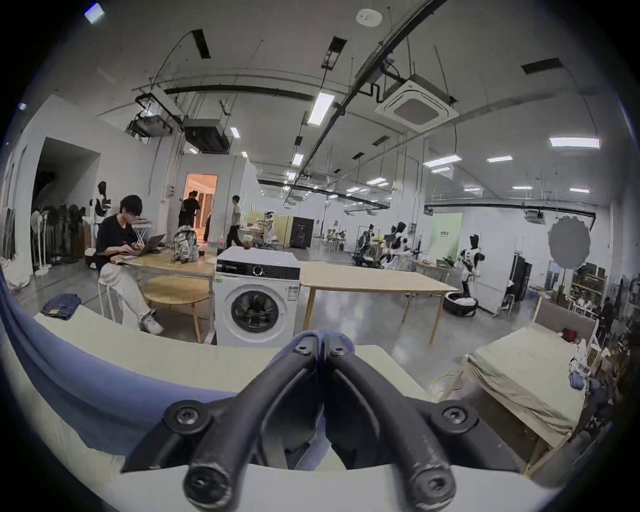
In camera coordinates, the spot at (178, 291) has a depth of 1.34 m.
In the depth comparison of the spot at (217, 155) and the spot at (356, 90), the closer one is the spot at (356, 90).
The depth of the spot at (301, 226) is 7.52 m.
Checking the spot at (368, 326) against the spot at (382, 115), the farther from the camera turns out to be the spot at (382, 115).
The spot at (357, 333) appears at a camera distance of 2.24 m.
A string stretched from the spot at (178, 291) to the spot at (356, 90) would measure 3.82 m.
